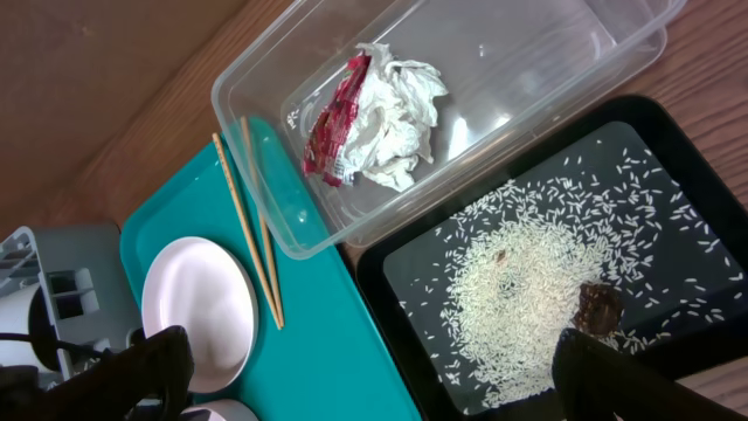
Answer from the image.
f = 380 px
[request] from the fingertips, is the chopstick near (240, 206) under 500 mm away
Yes or no?
[reply] Yes
[request] What's the approach distance from the fingertips to the white plate near (199, 291)?
[reply] Roughly 316 mm ahead of the tips.
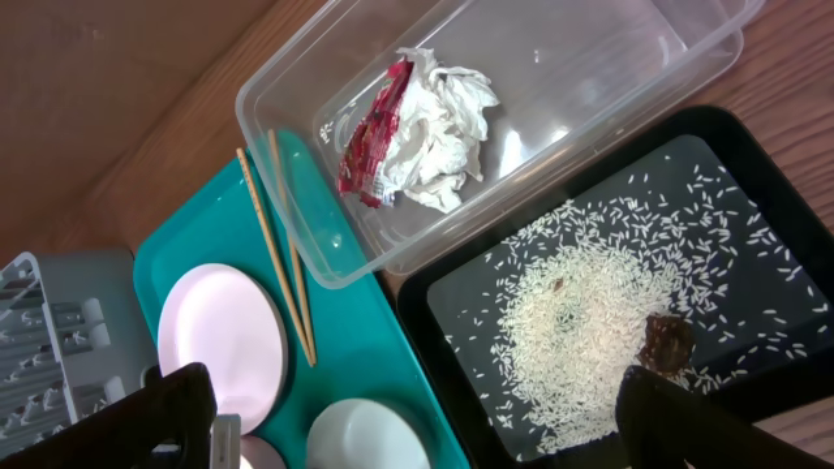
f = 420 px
[request] from the fingertips, is the chopstick near (282, 279) under 200 mm away
Yes or no?
[reply] No
[request] What's the approach distance from the fingertips to the white plate near (362, 438)?
[reply] Roughly 208 mm ahead of the tips.
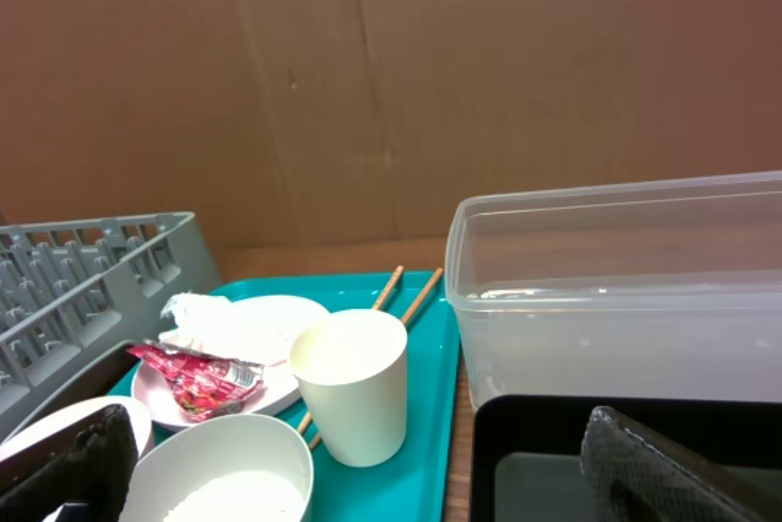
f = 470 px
[request] from the fingertips, is the white plate near (284, 313) under 590 mm away
Yes or no?
[reply] Yes
[request] What's the approach distance from the fingertips to the cup near (349, 350)?
[reply] Roughly 208 mm ahead of the tips.
